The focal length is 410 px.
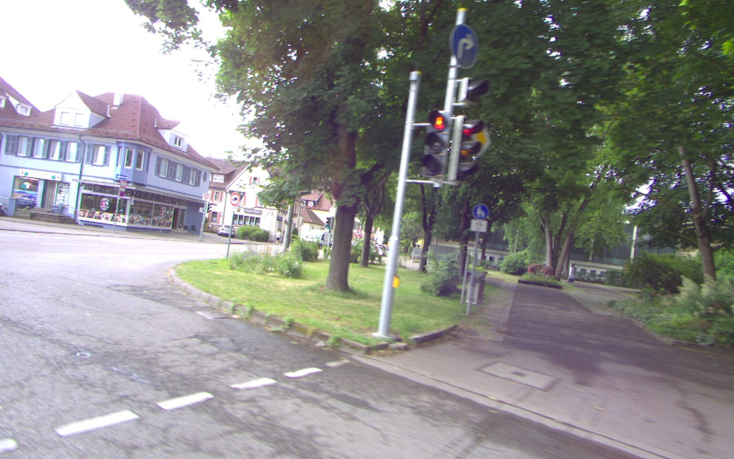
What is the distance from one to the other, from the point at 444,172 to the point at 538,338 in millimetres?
5230

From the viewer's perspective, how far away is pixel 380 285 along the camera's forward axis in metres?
16.4

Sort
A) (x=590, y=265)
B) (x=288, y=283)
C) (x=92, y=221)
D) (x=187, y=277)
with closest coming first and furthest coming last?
1. (x=187, y=277)
2. (x=288, y=283)
3. (x=92, y=221)
4. (x=590, y=265)

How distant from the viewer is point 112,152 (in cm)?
3466

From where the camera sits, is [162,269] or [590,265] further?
[590,265]

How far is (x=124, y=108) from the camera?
38.7 meters

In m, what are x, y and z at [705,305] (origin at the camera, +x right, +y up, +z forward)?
(9.60, -2.07, 11.47)

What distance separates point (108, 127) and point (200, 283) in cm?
3336

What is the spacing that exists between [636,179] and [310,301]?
21746 mm

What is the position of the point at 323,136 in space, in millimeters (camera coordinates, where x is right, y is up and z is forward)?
(-1065, 2203, 10264)

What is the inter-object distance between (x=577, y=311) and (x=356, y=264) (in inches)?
551

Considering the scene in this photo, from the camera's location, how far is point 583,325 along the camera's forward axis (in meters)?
11.7

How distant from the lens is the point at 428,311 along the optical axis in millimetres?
10279

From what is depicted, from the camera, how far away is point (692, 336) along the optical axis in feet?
33.6

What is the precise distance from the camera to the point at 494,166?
16.8 meters

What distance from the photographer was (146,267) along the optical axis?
13.4 meters

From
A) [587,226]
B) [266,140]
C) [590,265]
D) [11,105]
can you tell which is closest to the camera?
[266,140]

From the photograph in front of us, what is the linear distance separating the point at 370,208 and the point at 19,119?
40.8 m

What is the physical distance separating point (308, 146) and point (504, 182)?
12679 mm

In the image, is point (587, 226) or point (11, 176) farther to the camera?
point (11, 176)

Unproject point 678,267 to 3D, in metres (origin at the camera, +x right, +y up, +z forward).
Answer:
(26.02, -3.03, 33.94)

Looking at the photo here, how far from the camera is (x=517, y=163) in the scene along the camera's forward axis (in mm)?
17476

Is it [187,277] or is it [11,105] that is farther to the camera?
[11,105]
